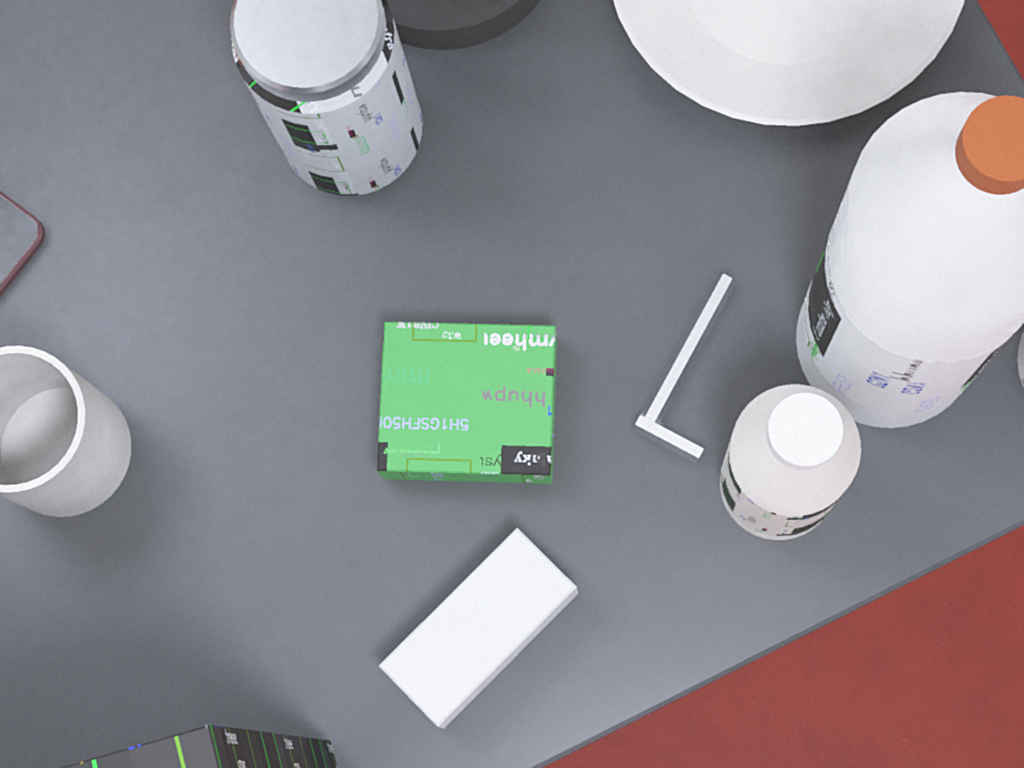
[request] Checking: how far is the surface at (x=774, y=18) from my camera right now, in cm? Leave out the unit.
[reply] 100.4
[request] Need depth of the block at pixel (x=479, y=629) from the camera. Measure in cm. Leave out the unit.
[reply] 92.2
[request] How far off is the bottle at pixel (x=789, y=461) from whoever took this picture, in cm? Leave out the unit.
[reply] 81.3
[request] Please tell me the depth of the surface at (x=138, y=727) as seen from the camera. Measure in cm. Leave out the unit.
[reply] 95.6
